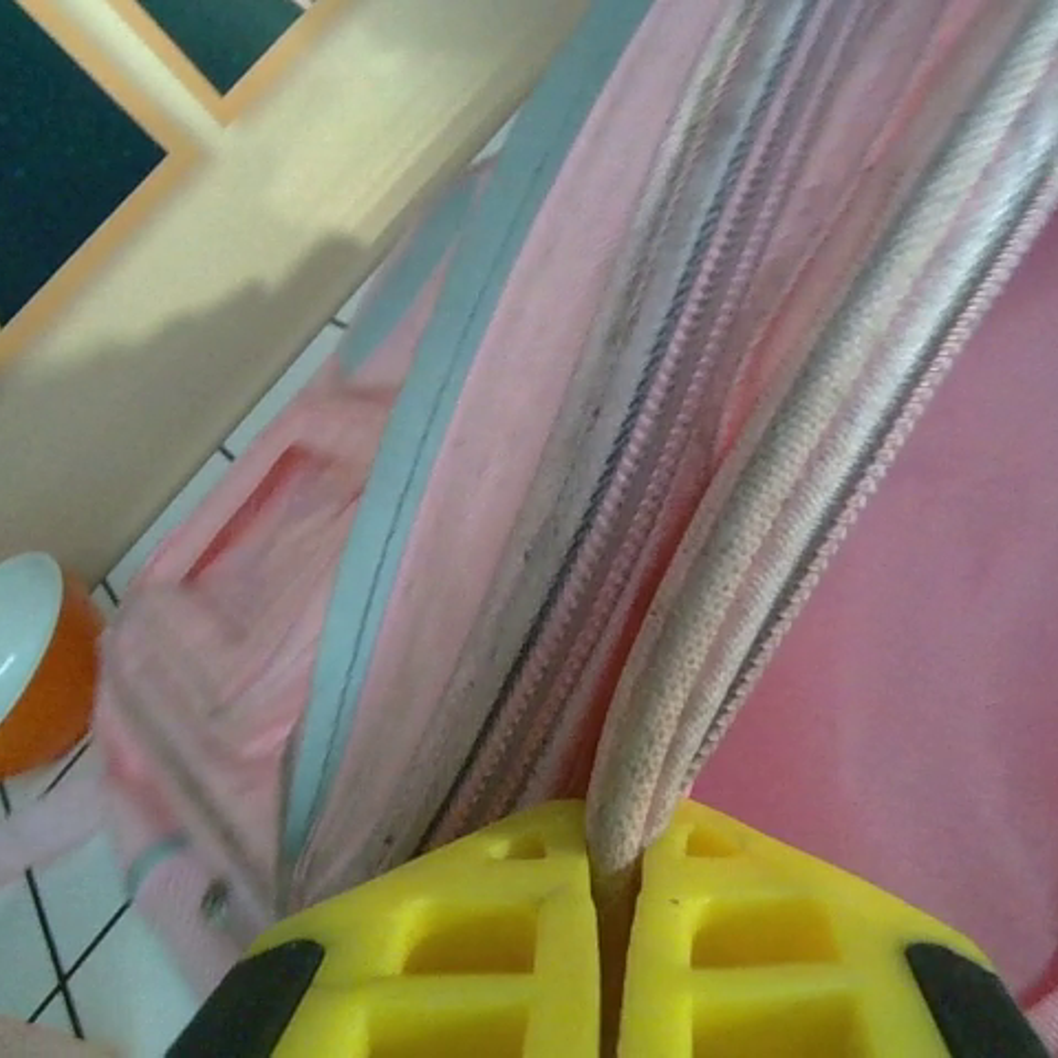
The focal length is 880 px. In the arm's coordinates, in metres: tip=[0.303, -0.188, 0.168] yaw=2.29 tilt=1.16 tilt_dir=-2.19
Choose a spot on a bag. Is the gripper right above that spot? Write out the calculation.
Bag: pixel (657, 501)
Going straight down, the gripper lands at: (898, 1028)
Gap right in the image ≈ 0.018 m (measured parallel to the ground, though from here the point appears left of the landing spot)
Gap up in the image ≈ 0.027 m
Image right, in the arm's axes = (cos(yaw), sin(yaw)) = (cos(2.29), sin(2.29)) = (-0.659, 0.752)
Image up, in the arm's axes = (-sin(yaw), cos(yaw)) = (-0.752, -0.659)
Move = gap right · image right + gap up · image up = 0.018 · (-0.659, 0.752) + 0.027 · (-0.752, -0.659) = (-0.032, -0.004) m
Goal = tip + move = (0.303, -0.188) + (-0.032, -0.004) = (0.271, -0.192) m
Length of the move = √((-0.032)² + (-0.004)²) = 0.032 m
Lined up (within 0.02 m)? 0.032 ≥ 0.02, so no
